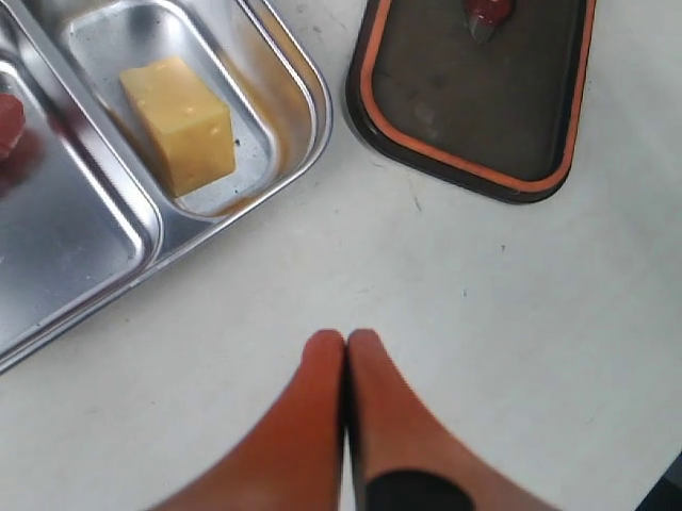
| grip width for the yellow cheese at (185, 119) (cm) | 4 |
| the yellow cheese at (185, 119) longest dimension (cm) | 7 |
| the yellow cheese at (185, 119) z-depth (cm) | 23 |
